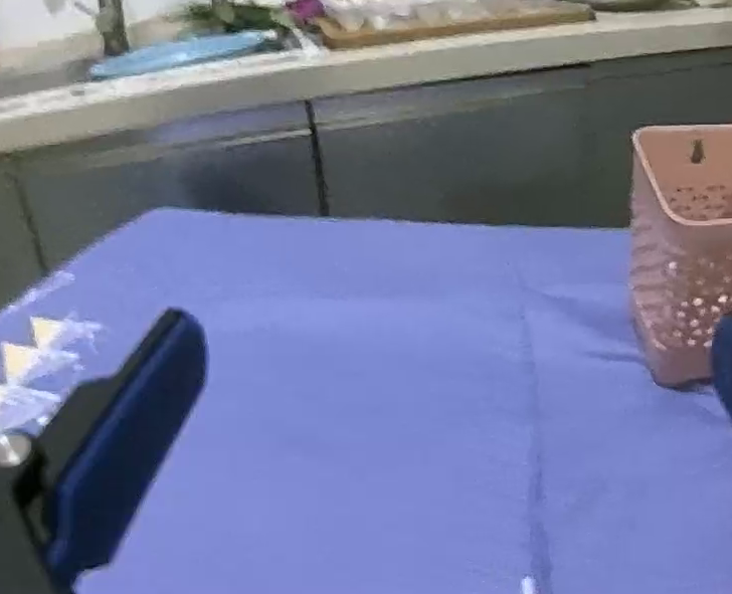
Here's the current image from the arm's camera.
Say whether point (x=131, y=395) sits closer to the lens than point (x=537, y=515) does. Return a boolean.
True
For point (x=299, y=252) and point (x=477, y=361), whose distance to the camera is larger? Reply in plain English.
Probably point (x=299, y=252).
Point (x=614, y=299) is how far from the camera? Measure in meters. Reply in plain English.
0.388 m or so.
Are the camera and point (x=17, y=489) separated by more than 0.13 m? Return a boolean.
False
